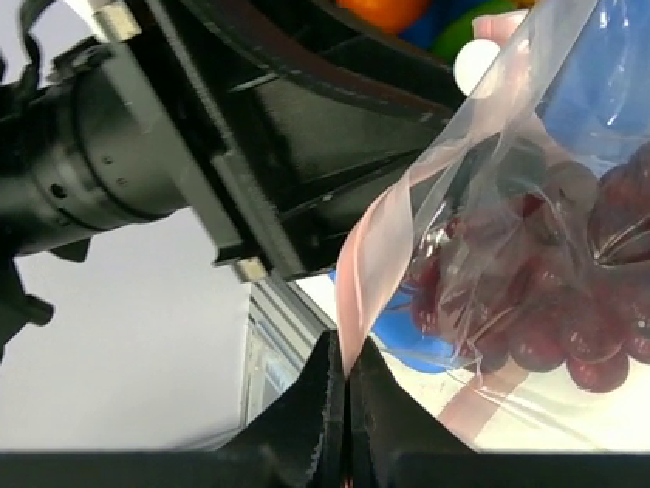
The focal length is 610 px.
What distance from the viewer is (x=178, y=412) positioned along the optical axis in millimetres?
835

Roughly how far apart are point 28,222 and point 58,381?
0.553 metres

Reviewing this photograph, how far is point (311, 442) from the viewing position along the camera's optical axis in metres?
0.080

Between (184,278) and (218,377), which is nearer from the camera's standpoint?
(184,278)

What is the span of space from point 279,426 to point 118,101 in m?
0.133

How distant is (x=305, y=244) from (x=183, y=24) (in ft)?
0.231

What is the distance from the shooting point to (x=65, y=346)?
0.685 m

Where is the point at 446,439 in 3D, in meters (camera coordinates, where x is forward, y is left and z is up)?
(0.081, -0.017, -0.027)

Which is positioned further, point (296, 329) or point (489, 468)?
point (296, 329)

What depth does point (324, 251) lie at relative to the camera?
0.192 metres

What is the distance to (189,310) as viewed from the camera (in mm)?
755

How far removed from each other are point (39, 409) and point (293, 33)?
0.657 m

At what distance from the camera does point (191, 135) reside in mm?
174

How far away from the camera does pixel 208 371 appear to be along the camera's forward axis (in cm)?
82.7

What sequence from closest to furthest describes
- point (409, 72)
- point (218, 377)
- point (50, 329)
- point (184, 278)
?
point (409, 72), point (50, 329), point (184, 278), point (218, 377)

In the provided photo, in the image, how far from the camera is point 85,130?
192 mm

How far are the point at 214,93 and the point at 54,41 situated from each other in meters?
0.433

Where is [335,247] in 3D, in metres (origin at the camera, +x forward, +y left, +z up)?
(0.193, -0.003, -0.001)

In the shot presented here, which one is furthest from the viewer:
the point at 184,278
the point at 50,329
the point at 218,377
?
the point at 218,377

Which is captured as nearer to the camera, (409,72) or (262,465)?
(262,465)

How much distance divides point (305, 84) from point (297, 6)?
49mm

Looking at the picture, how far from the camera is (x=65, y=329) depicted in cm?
67.5

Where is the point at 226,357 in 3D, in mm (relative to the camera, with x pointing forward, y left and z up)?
(832, 134, -155)
